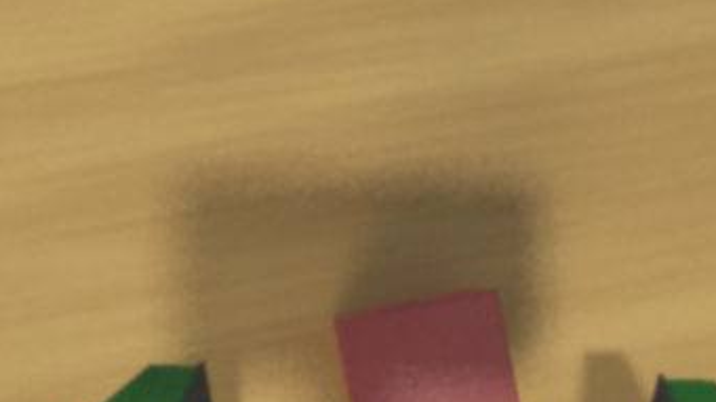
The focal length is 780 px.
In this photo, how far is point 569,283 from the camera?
0.142 meters

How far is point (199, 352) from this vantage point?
138mm

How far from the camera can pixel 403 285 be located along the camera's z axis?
0.141m

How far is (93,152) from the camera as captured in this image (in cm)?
14.1

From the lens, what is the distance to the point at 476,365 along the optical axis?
0.115 metres

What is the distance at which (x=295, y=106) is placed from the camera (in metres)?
0.143

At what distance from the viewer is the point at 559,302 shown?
0.464 feet

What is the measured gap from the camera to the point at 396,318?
0.115 meters
